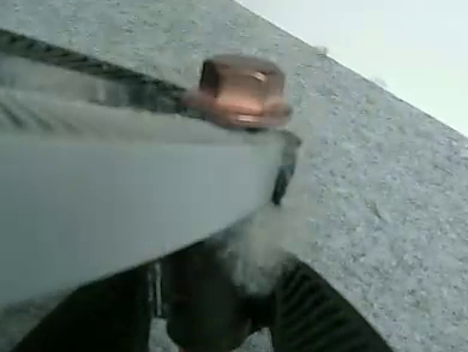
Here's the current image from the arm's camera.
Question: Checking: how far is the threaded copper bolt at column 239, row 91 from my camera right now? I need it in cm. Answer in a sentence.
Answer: Seen from the camera, the threaded copper bolt at column 239, row 91 lies at a depth of 9.6 centimeters.

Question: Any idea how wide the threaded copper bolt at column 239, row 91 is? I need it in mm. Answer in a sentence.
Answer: The physical width of the threaded copper bolt at column 239, row 91 comes out to 16 millimeters.

